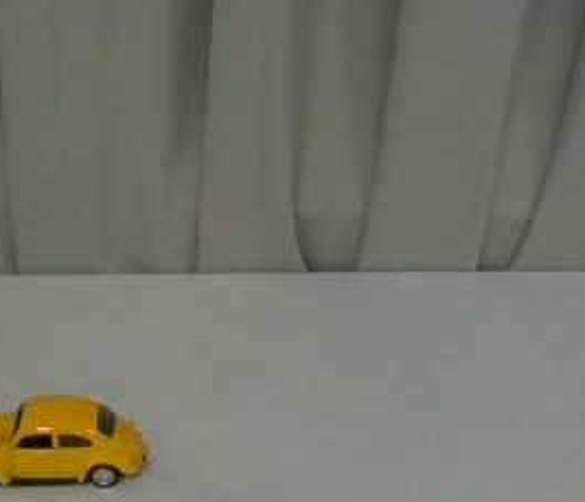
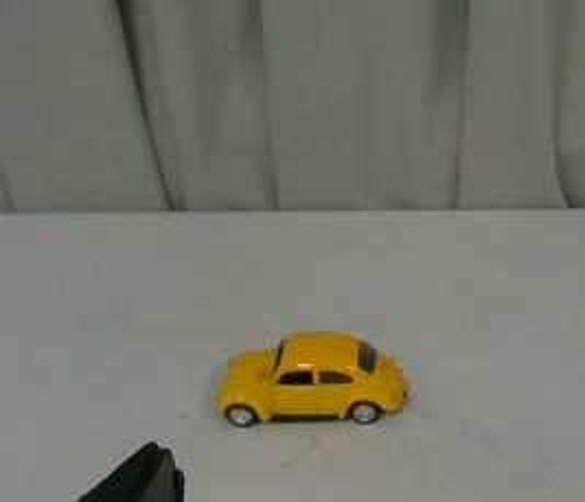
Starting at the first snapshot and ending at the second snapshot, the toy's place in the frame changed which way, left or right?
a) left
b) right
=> b
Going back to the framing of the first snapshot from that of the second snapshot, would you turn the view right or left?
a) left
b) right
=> b
